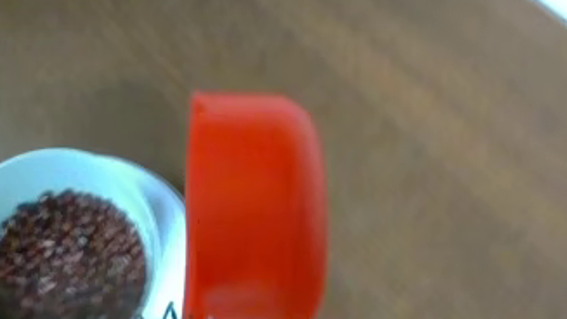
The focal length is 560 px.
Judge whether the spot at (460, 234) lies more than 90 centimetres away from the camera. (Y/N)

N

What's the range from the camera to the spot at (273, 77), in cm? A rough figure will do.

41

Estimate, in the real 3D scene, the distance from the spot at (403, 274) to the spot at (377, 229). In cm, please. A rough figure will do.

3

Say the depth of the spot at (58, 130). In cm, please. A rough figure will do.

39

